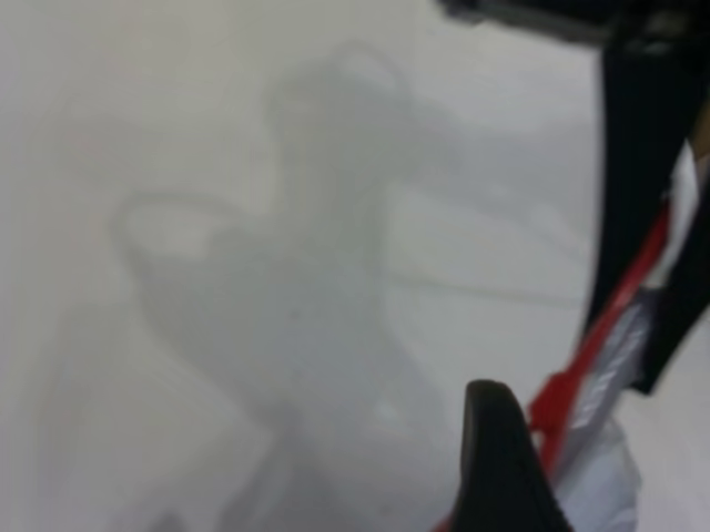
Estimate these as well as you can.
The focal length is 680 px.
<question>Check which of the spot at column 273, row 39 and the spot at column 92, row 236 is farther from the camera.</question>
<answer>Between the spot at column 273, row 39 and the spot at column 92, row 236, the more distant from the lens is the spot at column 273, row 39.</answer>
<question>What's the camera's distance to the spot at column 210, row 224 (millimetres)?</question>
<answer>In camera coordinates, the spot at column 210, row 224 has a depth of 308 mm.</answer>
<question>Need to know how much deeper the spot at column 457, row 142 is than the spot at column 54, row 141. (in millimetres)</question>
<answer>Relative to the spot at column 54, row 141, the spot at column 457, row 142 is further back by 103 mm.</answer>
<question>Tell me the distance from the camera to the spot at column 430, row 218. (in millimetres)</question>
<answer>The distance from the camera to the spot at column 430, row 218 is 364 mm.</answer>
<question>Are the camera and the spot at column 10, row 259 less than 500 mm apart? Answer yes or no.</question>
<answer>yes</answer>
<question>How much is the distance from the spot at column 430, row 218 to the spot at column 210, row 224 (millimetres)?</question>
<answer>Between the spot at column 430, row 218 and the spot at column 210, row 224, the distance is 120 mm.</answer>
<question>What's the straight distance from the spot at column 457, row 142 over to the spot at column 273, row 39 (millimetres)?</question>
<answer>The spot at column 273, row 39 lies at a distance from the spot at column 457, row 142 of about 118 mm.</answer>
